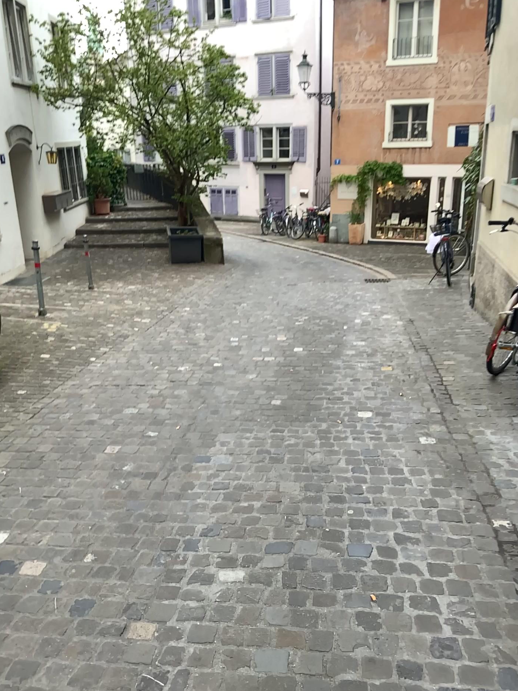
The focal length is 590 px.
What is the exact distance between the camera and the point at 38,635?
203 cm

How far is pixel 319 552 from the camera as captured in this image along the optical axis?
7.96ft

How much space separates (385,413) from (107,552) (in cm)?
205

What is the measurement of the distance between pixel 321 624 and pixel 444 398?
7.75ft

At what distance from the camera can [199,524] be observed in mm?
2667

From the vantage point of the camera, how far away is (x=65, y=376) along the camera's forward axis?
476 centimetres

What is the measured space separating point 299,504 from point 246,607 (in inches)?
29.1

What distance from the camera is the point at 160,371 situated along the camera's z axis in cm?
489

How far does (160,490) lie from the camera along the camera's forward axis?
2.97m

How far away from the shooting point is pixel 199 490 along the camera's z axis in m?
2.95

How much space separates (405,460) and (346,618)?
50.2 inches

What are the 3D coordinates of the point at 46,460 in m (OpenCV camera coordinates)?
(-1.20, 0.65, 3.35)

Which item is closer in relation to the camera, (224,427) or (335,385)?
(224,427)

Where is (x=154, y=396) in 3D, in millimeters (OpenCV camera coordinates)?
(-757, 371, 4299)

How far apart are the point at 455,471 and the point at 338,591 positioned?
3.76ft

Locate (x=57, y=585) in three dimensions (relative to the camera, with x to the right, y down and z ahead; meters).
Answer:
(-0.78, 0.92, 2.28)

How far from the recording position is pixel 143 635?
2.01 meters

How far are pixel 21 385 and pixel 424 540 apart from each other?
131 inches

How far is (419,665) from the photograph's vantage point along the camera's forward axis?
1.85 m
